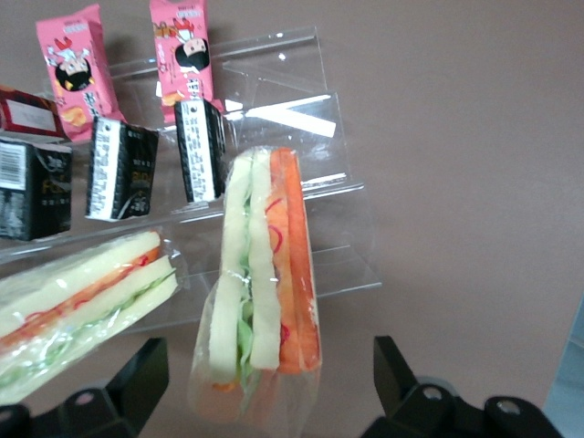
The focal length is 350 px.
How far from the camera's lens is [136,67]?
38.6cm

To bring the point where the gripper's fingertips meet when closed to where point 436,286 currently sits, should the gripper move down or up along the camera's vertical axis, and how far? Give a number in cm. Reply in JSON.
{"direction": "down", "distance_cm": 2.5}

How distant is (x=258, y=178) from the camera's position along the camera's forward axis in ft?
0.722

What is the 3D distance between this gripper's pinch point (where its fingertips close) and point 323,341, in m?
0.278

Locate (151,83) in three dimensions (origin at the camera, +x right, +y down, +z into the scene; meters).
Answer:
(-0.160, -0.151, 0.387)

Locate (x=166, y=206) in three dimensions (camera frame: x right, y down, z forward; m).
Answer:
(-0.145, -0.014, 0.394)

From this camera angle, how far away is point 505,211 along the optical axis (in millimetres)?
404

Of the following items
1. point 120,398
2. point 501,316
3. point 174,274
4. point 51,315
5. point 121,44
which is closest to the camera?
point 120,398

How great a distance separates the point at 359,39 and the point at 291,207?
0.904 feet

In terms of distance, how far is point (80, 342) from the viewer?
0.674 feet

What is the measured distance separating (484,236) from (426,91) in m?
0.179

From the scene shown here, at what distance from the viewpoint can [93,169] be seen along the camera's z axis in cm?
25.4

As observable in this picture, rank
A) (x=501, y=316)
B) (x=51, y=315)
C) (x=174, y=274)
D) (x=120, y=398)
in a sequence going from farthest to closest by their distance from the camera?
(x=501, y=316)
(x=174, y=274)
(x=51, y=315)
(x=120, y=398)

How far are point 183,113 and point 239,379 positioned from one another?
0.600 ft

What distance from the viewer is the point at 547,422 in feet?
0.275

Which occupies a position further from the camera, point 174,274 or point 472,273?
point 472,273

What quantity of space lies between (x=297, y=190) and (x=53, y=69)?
10.91 inches

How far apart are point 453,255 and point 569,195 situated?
0.151 metres

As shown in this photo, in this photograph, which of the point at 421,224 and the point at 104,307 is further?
the point at 421,224

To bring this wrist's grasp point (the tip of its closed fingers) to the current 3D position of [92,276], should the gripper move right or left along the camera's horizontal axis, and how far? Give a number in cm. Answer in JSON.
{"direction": "left", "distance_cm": 11.5}

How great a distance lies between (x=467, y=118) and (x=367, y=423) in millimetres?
379

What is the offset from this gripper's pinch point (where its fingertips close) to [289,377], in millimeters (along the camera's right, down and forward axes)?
(7, 19, 5)

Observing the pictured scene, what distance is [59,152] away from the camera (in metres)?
0.283

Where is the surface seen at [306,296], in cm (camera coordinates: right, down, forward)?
(0.5, 3.8, 17.6)

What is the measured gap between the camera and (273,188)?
0.699ft

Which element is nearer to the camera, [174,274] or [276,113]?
[174,274]

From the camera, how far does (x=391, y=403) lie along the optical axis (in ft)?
0.367
